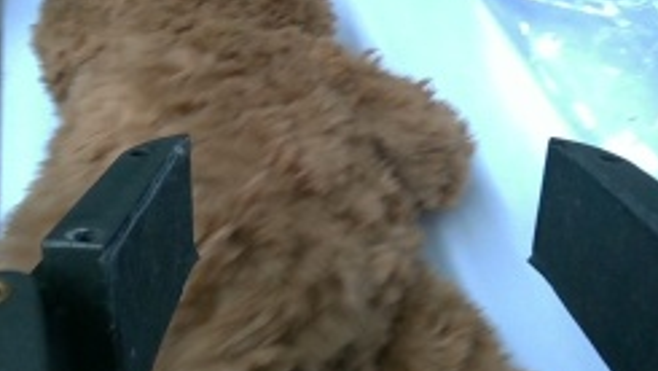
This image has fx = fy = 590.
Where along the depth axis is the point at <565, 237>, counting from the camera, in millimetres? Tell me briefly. The point at <565, 237> appears at a camera distance of 96mm.
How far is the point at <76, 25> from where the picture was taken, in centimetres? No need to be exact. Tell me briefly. The point at <76, 25> lies at roughly 22cm from the camera.
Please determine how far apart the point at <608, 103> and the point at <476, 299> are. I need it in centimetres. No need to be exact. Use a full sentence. Measured in 3D, the distance from the point at <608, 103> to the point at <476, 299> is 13cm.
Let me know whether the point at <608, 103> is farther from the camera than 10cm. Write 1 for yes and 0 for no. 1
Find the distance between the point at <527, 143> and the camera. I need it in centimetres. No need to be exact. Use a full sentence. The distance from the camera to the point at <527, 143> is 30cm.
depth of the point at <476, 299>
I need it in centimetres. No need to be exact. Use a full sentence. The z-distance from the camera to the point at <476, 299> is 27cm.
